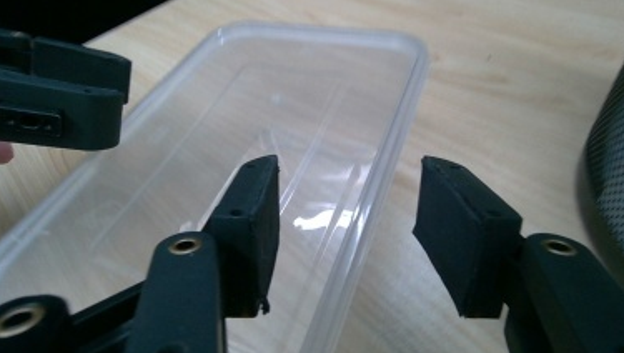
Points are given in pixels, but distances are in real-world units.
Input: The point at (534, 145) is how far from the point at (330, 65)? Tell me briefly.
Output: Somewhere around 14.9 centimetres.
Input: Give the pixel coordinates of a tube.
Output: There isn't a tube in this view.
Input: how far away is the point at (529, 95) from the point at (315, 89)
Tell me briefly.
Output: Around 13.9 centimetres.
